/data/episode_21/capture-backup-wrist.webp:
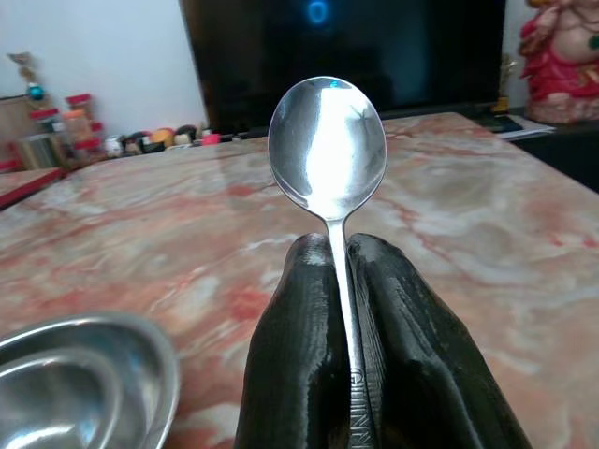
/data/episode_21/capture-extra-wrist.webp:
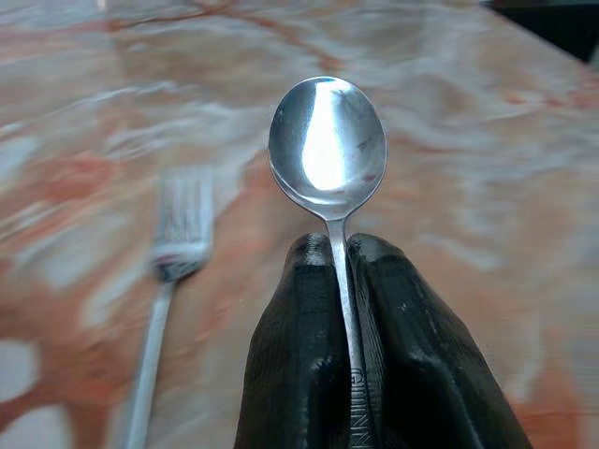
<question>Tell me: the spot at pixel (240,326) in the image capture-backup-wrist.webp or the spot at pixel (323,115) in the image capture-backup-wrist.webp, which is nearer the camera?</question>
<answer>the spot at pixel (323,115) in the image capture-backup-wrist.webp</answer>
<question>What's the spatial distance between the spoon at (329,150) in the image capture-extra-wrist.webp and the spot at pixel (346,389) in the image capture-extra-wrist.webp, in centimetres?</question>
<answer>7.9 cm</answer>
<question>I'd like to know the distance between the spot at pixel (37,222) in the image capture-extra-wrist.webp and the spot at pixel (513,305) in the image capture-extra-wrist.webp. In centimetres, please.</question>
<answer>19.8 cm</answer>
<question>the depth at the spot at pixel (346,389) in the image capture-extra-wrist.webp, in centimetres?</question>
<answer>6.3 cm</answer>
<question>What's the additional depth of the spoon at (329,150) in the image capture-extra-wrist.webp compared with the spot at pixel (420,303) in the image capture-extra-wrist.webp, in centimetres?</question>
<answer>5.8 cm</answer>
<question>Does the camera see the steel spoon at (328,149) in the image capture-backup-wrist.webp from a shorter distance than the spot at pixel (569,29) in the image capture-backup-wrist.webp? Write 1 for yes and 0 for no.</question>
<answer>1</answer>
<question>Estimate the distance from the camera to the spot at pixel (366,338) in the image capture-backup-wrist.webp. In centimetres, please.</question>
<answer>7.1 cm</answer>
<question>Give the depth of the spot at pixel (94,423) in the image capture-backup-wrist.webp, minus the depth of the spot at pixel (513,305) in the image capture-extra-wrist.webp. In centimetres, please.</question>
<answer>5.9 cm</answer>
